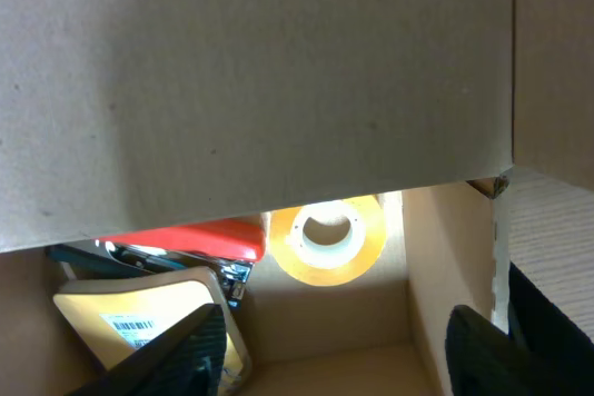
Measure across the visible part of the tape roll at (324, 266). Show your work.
Real size ≈ 5.5 cm
Edge pixels: (272, 253), (384, 234)
Size in pixels = √((384 - 272)² + (253 - 234)²) = 114 px
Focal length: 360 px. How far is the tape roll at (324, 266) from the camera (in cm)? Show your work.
Distance from the camera = focal length × real size / size in pixels = 360 × 5.5 / 114 = 17.4 cm
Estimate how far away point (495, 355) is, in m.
0.07
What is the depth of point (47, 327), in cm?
17.2
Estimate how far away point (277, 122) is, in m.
0.07
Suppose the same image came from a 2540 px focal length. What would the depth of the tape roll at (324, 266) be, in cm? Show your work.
Distance from the camera = focal length × real size / size in pixels = 2540 × 5.5 / 114 = 122.5 cm
